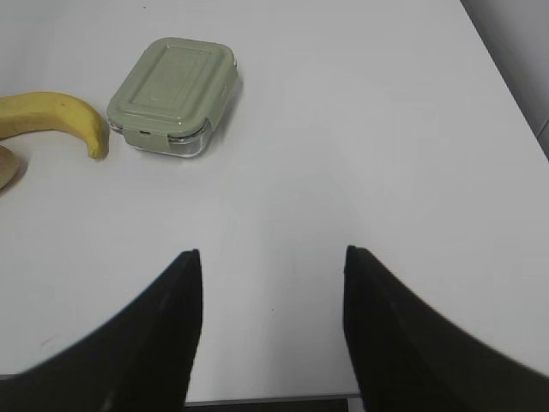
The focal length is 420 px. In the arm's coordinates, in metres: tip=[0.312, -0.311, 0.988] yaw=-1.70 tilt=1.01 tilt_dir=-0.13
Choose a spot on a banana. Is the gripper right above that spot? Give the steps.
Banana: at (39, 111)
Going straight down, the gripper lands at: (270, 393)
Offset right in the picture ~ -0.237 m
Offset up in the picture ~ 0.271 m
Picture right, in the arm's axes = (cos(yaw), sin(yaw)) = (cos(-1.70), sin(-1.70)) = (-0.129, -0.992)
Picture up, in the arm's axes = (-sin(yaw), cos(yaw)) = (0.992, -0.129)
Move = offset right * picture right + offset up * picture up = -0.237 * (-0.129, -0.992) + 0.271 * (0.992, -0.129) = (0.299, 0.200) m
Target = tip + move = (0.312, -0.311) + (0.299, 0.200) = (0.611, -0.111) m
Distance to move = sqrt(0.299**2 + 0.200**2) = 0.360 m
Lined up (within 0.02 m)? 0.360 >= 0.02, so no
